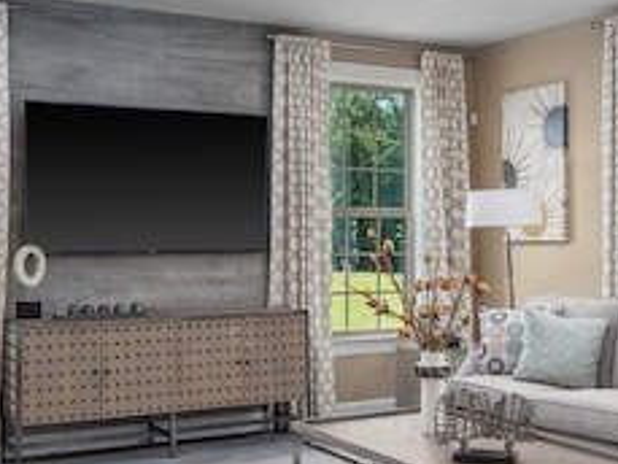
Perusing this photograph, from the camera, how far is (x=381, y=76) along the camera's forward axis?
23.2ft

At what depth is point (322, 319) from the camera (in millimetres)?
6600

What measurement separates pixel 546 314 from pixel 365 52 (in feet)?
8.25

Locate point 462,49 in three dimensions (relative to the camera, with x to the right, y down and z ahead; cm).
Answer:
(115, -135, 742)

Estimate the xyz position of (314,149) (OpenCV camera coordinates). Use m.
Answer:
(0.03, -0.55, 6.65)

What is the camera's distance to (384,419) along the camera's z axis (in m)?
4.39

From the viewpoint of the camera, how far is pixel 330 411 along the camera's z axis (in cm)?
656

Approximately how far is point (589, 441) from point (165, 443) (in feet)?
8.69

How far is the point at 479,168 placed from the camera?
737 cm

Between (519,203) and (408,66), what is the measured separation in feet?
5.62

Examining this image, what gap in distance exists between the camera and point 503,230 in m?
7.17

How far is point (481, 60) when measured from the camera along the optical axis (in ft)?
24.2

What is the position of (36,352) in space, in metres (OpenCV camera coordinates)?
(-1.51, 0.67, 5.34)

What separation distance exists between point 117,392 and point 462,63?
11.8 ft

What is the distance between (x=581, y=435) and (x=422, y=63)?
3.34 metres

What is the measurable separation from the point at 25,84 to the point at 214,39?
1.29m

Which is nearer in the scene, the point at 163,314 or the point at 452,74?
the point at 163,314

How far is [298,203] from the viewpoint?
6.59 metres

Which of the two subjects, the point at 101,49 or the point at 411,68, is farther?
the point at 411,68

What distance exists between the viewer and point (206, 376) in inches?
231

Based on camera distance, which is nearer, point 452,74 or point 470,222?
point 470,222
